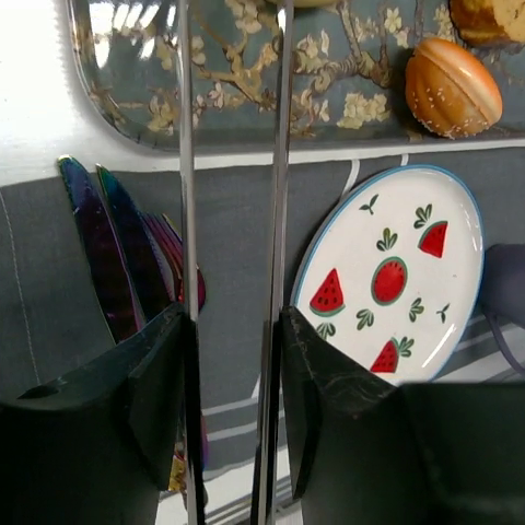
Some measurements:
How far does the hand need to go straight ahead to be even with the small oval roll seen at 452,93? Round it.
17 cm

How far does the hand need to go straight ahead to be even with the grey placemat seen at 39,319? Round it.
3 cm

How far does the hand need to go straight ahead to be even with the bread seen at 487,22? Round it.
23 cm

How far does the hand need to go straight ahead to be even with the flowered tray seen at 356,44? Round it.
20 cm

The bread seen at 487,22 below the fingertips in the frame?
no

